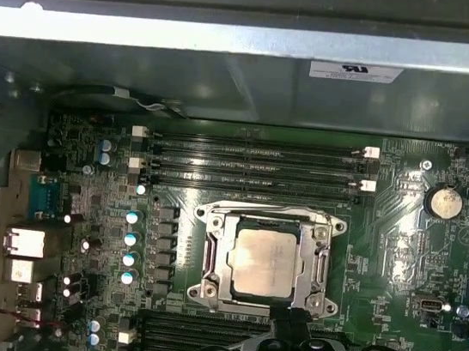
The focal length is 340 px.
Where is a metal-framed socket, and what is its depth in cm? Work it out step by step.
Location: (321, 269)
Opposite edges: (203, 253), (327, 266)
Apparent span = sqrt((327 - 203)^2 + (266 - 253)^2) = 125 px
Real span: about 8.4 cm
Distance = focal length * real span / apparent span = 340 * 8.4 / 125 = 22.8 cm
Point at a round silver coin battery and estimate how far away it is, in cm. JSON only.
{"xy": [445, 203], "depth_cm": 22.1}
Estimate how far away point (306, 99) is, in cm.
16.3
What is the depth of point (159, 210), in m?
0.24
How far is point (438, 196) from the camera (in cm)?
22.2
